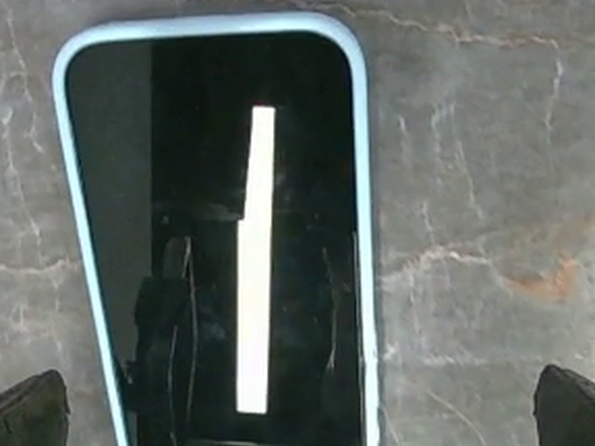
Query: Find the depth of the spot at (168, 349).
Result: 22.2 cm
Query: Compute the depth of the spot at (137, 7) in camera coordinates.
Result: 20.2 cm
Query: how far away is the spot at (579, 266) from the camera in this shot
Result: 21.2 cm
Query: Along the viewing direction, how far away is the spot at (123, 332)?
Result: 22.1 cm
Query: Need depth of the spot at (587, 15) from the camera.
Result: 19.1 cm
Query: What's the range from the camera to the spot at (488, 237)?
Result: 21.3 cm
